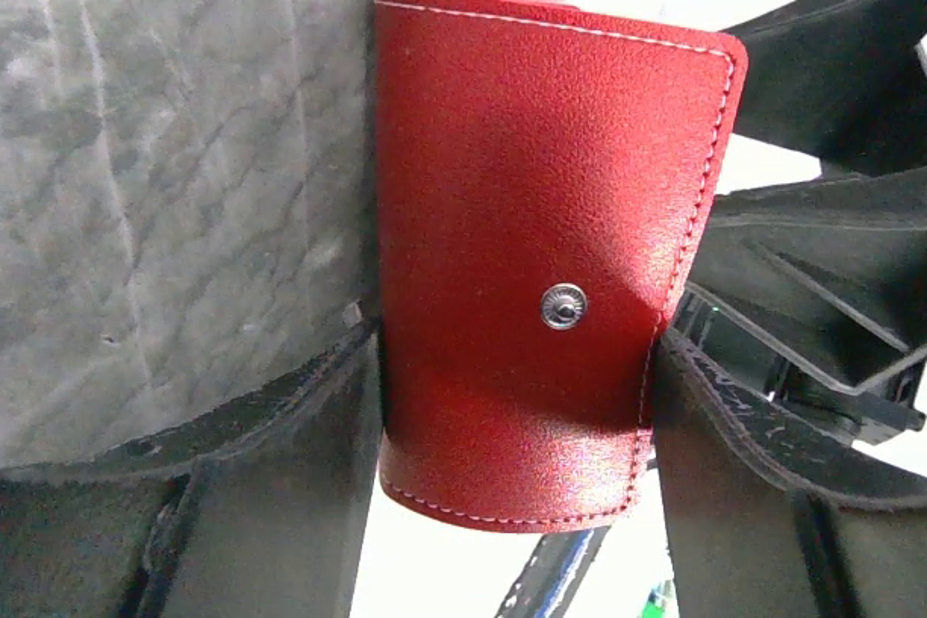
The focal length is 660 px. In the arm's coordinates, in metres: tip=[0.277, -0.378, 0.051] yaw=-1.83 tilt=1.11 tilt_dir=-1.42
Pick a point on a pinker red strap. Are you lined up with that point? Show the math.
Pinker red strap: pixel (559, 106)
Where the gripper would land, going straight down: (524, 335)
Error right in the image ≈ -0.006 m (measured in the arm's xy plane; from this camera angle, the point appears right of the landing spot)
Error up in the image ≈ 0.056 m
Image right, in the arm's axes = (cos(yaw), sin(yaw)) = (cos(-1.83), sin(-1.83)) = (-0.256, -0.967)
Image up, in the arm's axes = (-sin(yaw), cos(yaw)) = (0.967, -0.256)
Move = error right × image right + error up × image up = -0.006 × (-0.256, -0.967) + 0.056 × (0.967, -0.256) = (0.056, -0.009) m
New position = tip + move = (0.277, -0.378) + (0.056, -0.009) = (0.333, -0.387) m
Length of the move = √(0.056² + (-0.009)²) = 0.057 m
Lined up (within 0.02 m)? 0.057 ≥ 0.02, so no
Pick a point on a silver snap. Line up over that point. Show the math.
Silver snap: pixel (564, 303)
Where the gripper would land, going straight down: (524, 335)
Error right in the image ≈ -0.010 m (measured in the arm's xy plane; from this camera angle, the point appears right of the landing spot)
Error up in the image ≈ 0.019 m
Image right, in the arm's axes = (cos(yaw), sin(yaw)) = (cos(-1.83), sin(-1.83)) = (-0.256, -0.967)
Image up, in the arm's axes = (-sin(yaw), cos(yaw)) = (0.967, -0.256)
Move = error right × image right + error up × image up = -0.010 × (-0.256, -0.967) + 0.019 × (0.967, -0.256) = (0.021, 0.005) m
New position = tip + move = (0.277, -0.378) + (0.021, 0.005) = (0.298, -0.373) m
Length of the move = √(0.021² + 0.005²) = 0.022 m
Lined up before moving (within 0.02 m)? 0.022 ≥ 0.02, so no
